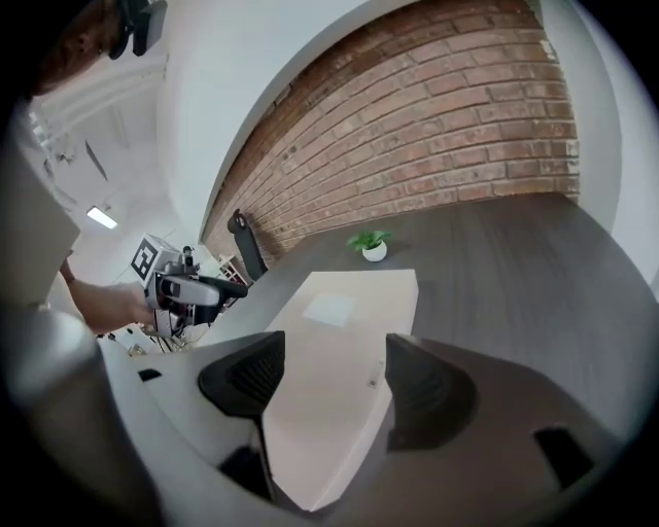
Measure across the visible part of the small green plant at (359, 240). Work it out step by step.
True span ≈ 8.5 cm
Endpoints: (347, 240), (381, 240)
Span in the image = 381 - 347 = 34 px
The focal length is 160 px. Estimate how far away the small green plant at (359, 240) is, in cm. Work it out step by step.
Distance from the camera = focal length * true span / span in the image = 160 * 8.5 / 34 = 40.0 cm
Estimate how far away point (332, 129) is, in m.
0.498
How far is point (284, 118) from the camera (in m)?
0.543
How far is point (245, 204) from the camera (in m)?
1.140
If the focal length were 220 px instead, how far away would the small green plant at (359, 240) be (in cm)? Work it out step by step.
Distance from the camera = focal length * true span / span in the image = 220 * 8.5 / 34 = 55.0 cm
